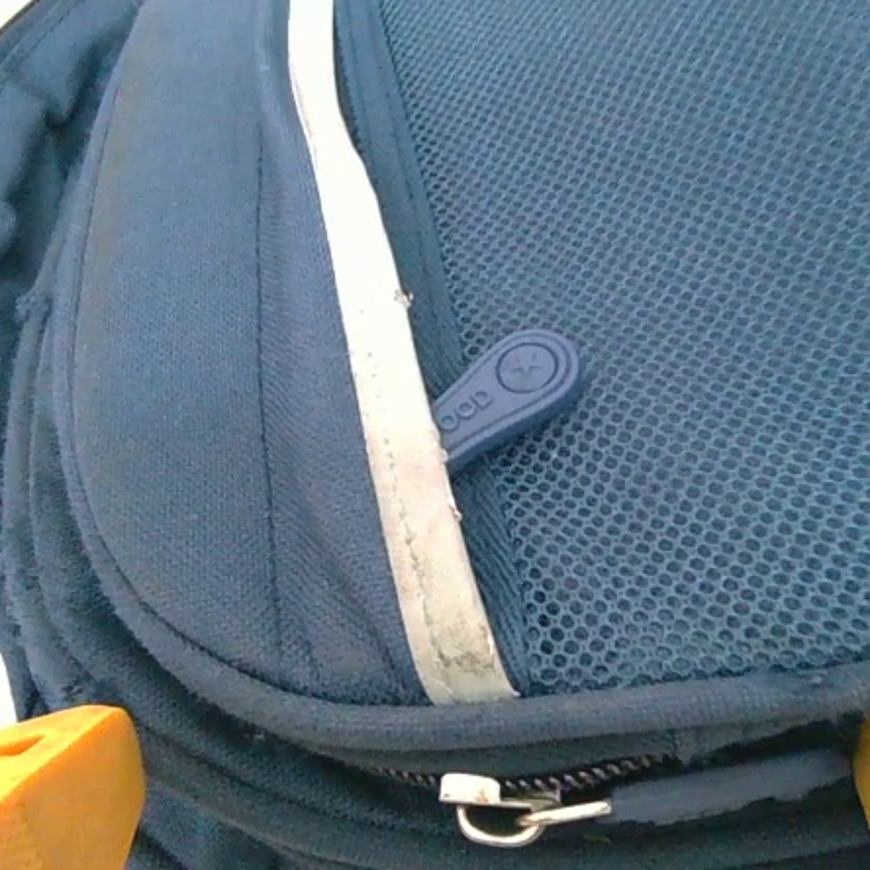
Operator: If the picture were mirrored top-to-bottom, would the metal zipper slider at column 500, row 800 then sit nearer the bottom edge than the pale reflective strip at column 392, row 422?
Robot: no
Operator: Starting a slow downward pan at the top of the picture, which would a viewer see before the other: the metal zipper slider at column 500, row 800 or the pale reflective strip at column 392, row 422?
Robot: the pale reflective strip
